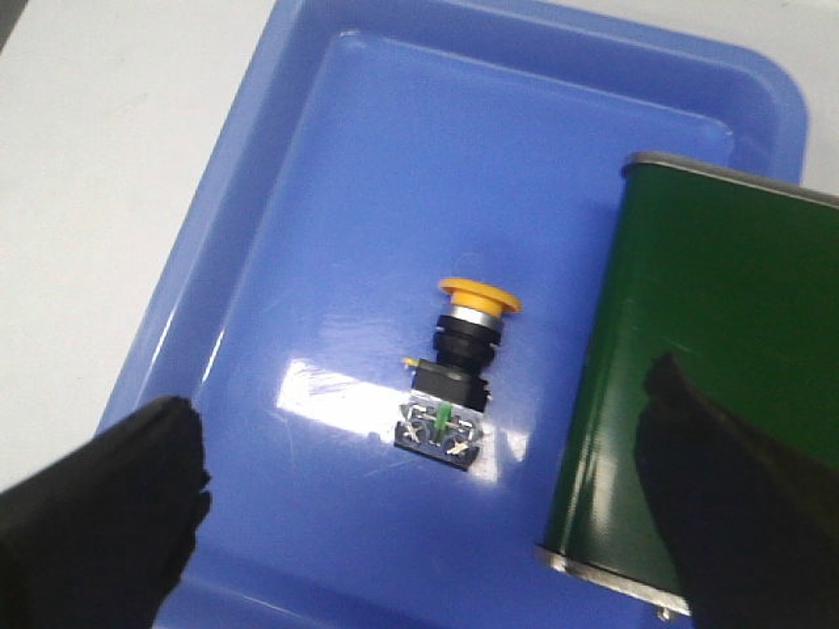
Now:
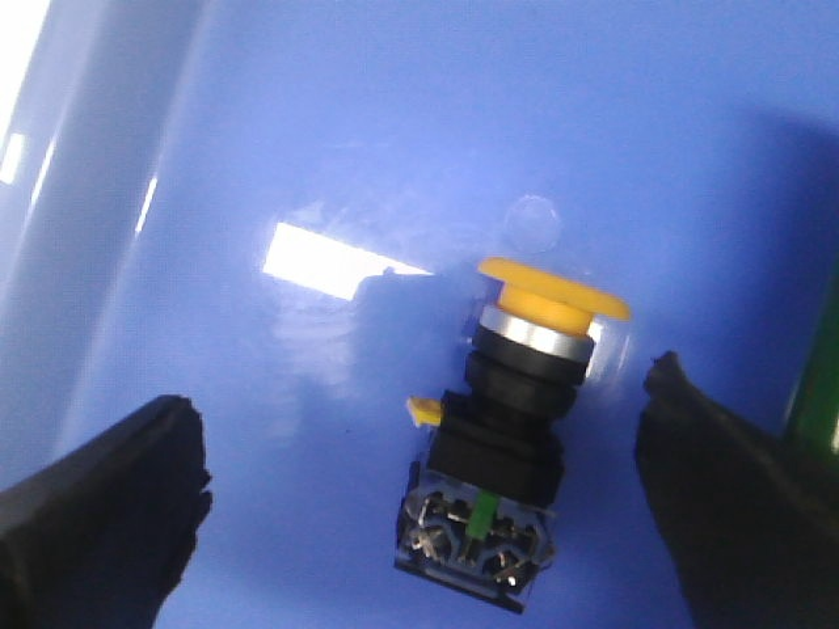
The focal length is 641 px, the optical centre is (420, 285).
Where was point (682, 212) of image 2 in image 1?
[556, 260]
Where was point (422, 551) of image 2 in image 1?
[410, 436]
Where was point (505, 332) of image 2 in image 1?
[453, 314]
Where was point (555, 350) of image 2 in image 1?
[480, 322]
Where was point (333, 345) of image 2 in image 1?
[357, 340]
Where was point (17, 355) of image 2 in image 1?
[178, 342]
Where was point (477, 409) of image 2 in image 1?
[439, 359]
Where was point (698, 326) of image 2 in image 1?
[569, 323]
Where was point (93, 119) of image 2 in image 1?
[228, 214]
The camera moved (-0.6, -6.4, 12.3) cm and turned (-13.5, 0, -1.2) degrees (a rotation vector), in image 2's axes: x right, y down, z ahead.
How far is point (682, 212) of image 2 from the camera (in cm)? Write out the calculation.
Match in image 1: (556, 260)
Lens distortion: small
Corrected for the turn = (556, 260) rotated by (13.5, 0, 1.2) degrees = (563, 107)
Parallax in x = 563 - 682 = -119 px
Pixels from centre = 563 - 420 = 143 px
Depth = (focal length * move right - pixels from centre * move ahead) / parallax = (641 * (-0.6) - 143 * 12.3) / (-119) = (-384.6 - 1758.9) / (-119) = -2143.5 / (-119) = 18.0 cm
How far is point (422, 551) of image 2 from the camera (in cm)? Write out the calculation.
Match in image 1: (410, 436)
Lens distortion: small
Corrected for the turn = (410, 436) rotated by (13.5, 0, 1.2) degrees = (409, 282)
Parallax in y = 282 - 551 = -269 px
Pixels from centre = 282 - 285 = -3 px
Depth = (focal length * move down - pixels from centre * move ahead) / parallax = (641 * (-6.4) - (-3) * 12.3) / (-269) = (-4102.4 - (-36.9)) / (-269) = -4065.5 / (-269) = 15.1 cm
